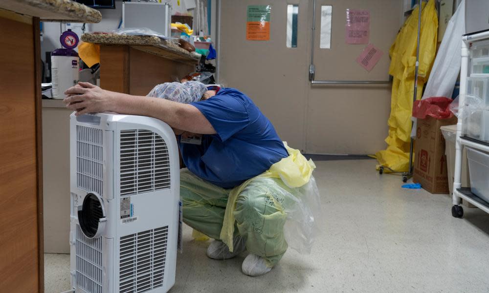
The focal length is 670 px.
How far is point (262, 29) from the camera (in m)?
6.272
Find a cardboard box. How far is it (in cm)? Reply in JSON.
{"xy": [431, 155], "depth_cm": 474.0}
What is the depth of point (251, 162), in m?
3.210
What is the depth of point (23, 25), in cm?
248.9
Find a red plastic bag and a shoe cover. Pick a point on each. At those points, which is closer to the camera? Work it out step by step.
Red plastic bag: pixel (433, 108), depth ≈ 472.7 cm
Shoe cover: pixel (255, 265), depth ≈ 325.4 cm
Depths: 325.4 < 472.7
Closer: shoe cover
